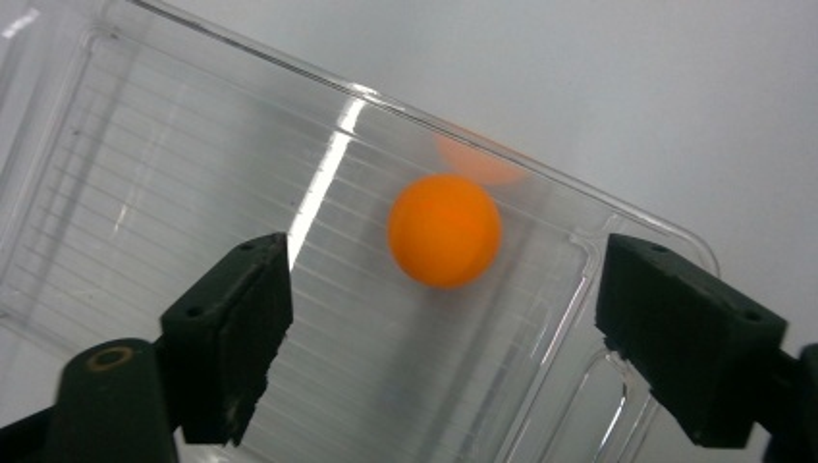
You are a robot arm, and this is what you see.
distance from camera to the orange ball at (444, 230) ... 13 centimetres
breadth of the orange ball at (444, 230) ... 4 centimetres
